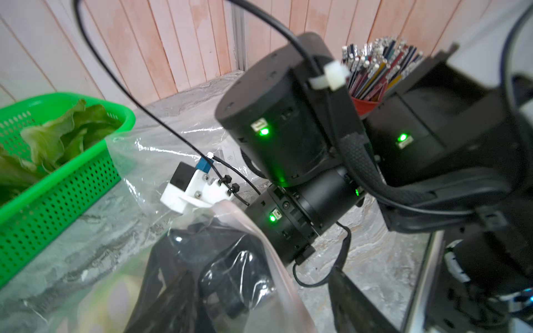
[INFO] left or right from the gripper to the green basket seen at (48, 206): left
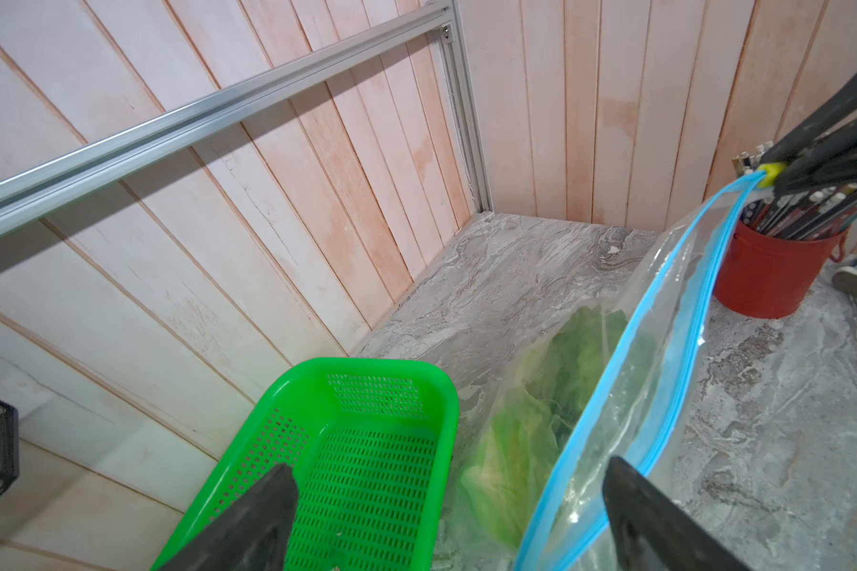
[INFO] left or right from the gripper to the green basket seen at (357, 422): left
